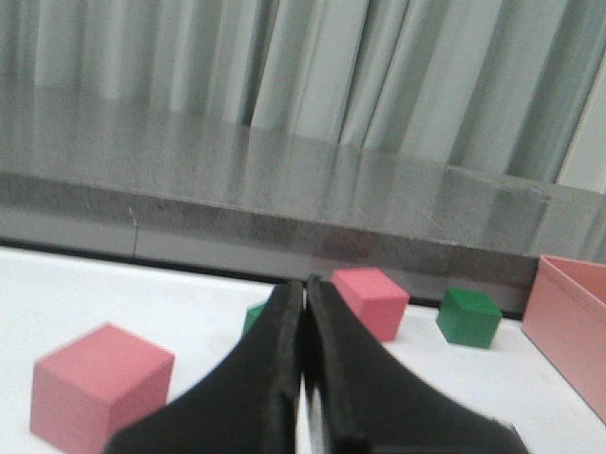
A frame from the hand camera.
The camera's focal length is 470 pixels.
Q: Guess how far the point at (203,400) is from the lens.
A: 6.4 cm.
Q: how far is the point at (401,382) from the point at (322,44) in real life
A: 114.0 cm.
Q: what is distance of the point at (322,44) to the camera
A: 112.8 cm.
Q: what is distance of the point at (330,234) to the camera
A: 55.2 cm.
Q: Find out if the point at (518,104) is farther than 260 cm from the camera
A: Nope.
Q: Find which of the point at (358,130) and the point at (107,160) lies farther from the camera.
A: The point at (358,130).
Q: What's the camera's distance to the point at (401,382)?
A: 6.9 cm.
